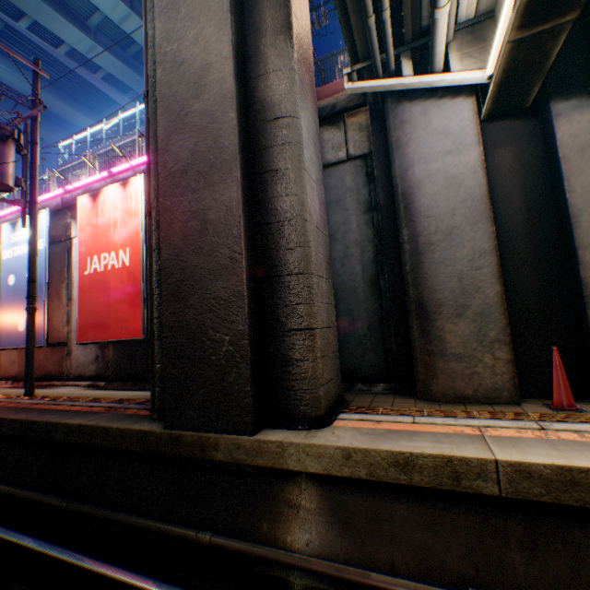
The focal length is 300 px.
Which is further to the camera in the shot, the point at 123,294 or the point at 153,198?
the point at 123,294

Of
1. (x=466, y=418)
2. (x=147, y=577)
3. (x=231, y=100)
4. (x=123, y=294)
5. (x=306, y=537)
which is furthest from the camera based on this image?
(x=123, y=294)

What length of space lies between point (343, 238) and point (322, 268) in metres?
1.89

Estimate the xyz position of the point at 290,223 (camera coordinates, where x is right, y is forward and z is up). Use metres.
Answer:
(-0.06, 4.29, 1.04)

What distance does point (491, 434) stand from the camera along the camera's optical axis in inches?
131

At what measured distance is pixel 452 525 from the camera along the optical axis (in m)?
2.82

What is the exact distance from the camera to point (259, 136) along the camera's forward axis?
456 cm

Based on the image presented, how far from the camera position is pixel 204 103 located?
4.54 m

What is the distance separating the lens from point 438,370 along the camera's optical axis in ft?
15.4

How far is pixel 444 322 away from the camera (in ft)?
15.5

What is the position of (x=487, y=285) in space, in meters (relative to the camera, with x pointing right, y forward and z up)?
(2.95, 4.53, 0.15)

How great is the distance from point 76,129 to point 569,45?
182 feet

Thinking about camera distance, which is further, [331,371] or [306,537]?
[331,371]

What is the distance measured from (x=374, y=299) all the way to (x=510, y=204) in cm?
273

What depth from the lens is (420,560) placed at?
2.78 metres

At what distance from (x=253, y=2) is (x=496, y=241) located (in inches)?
219

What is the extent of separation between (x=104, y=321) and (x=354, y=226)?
278 inches

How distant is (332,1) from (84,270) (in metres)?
12.4

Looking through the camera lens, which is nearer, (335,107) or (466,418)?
(466,418)

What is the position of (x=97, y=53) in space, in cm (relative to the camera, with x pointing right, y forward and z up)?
(-1927, 2875, 2349)

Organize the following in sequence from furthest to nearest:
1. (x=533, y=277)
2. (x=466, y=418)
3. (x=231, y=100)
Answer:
1. (x=533, y=277)
2. (x=231, y=100)
3. (x=466, y=418)

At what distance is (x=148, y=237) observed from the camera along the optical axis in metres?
5.80

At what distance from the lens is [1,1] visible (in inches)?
1000
